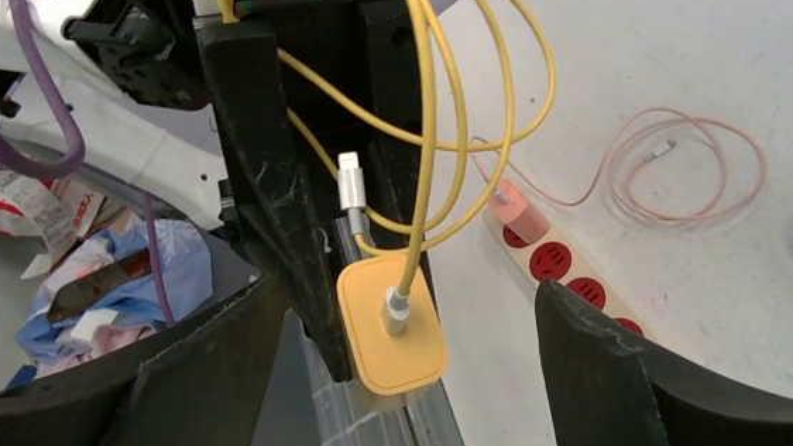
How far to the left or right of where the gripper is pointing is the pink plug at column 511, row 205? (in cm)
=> Right by 7.0 cm.
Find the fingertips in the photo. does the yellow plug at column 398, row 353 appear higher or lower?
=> Lower.
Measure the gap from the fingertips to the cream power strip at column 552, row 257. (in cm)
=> Approx. 33.2 cm.
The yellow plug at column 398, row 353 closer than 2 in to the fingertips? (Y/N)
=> Y.
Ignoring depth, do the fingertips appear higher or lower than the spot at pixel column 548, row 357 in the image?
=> Higher.
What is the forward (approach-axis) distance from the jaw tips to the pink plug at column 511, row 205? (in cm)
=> Approx. 22.1 cm.
